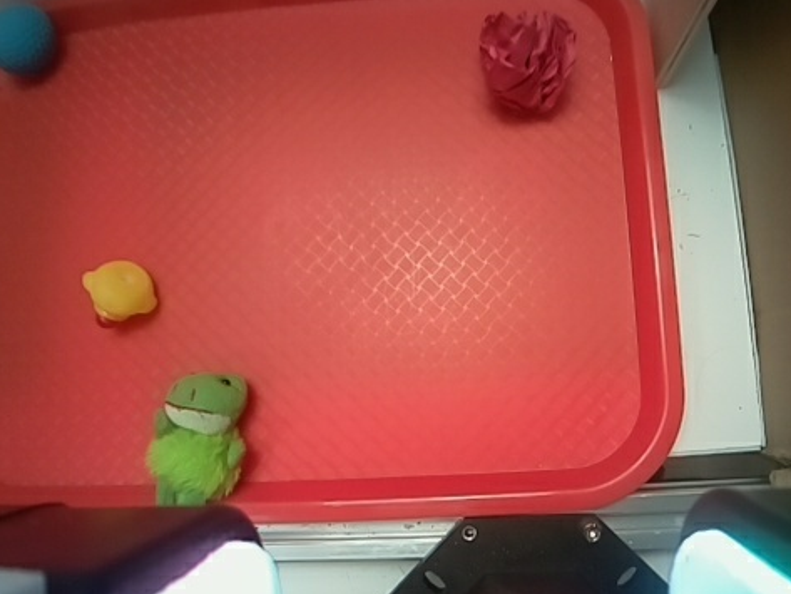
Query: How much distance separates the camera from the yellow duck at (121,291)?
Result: It's roughly 30.3 cm from the lens.
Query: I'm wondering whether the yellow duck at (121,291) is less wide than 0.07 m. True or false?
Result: True.
